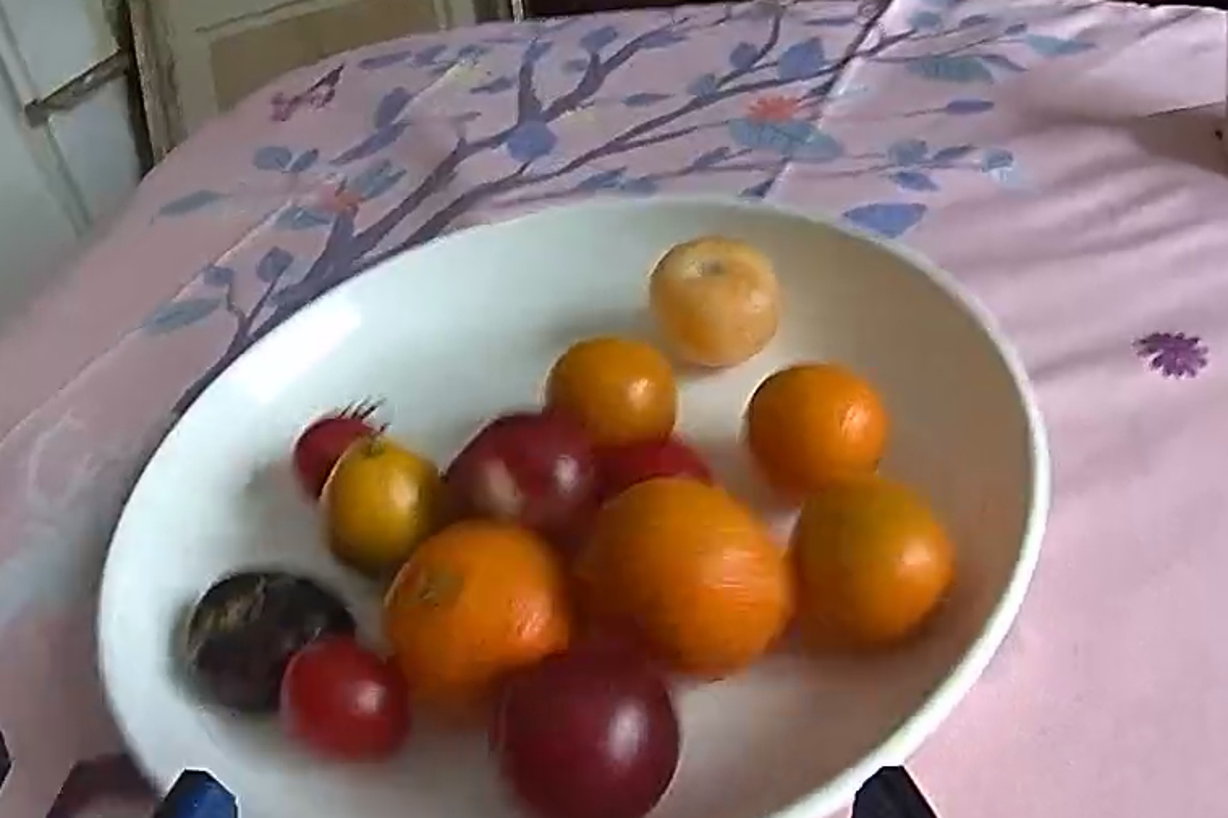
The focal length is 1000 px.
Which way must the small orange at pixel (816,425) move to reach the smaller orange at pixel (609,382), left or right?
1. left 2. right
1. left

Imagine someone sliding the small orange at pixel (816,425) over to the white plate at pixel (457,330). Right or left, in the image?
1. right 2. left
2. left

At a 20 mm opening, is the smaller orange at pixel (609,382) too wide for the gripper fingers?
1. No 2. Yes
2. Yes

